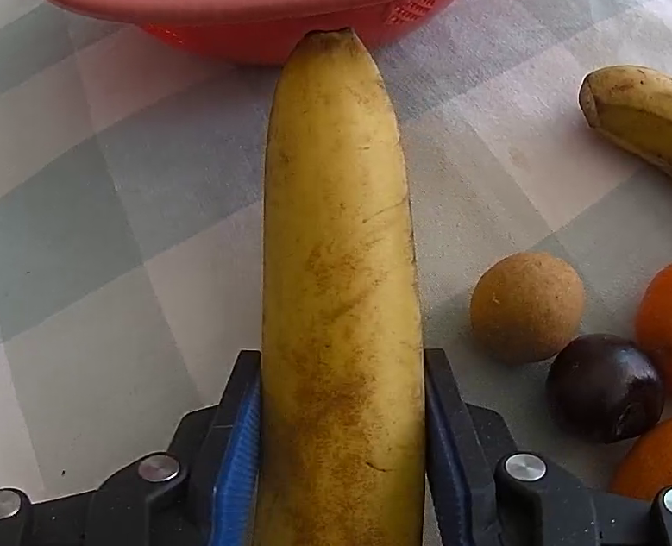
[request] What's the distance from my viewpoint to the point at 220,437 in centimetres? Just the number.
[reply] 9.1
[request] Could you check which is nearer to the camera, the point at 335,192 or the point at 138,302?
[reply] point at 335,192
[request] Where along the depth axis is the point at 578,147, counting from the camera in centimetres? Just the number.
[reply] 14.9
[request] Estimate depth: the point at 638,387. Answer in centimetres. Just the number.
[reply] 10.2
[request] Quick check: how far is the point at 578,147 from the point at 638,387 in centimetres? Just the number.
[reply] 8.0
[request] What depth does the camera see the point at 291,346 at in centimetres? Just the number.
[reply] 10.4
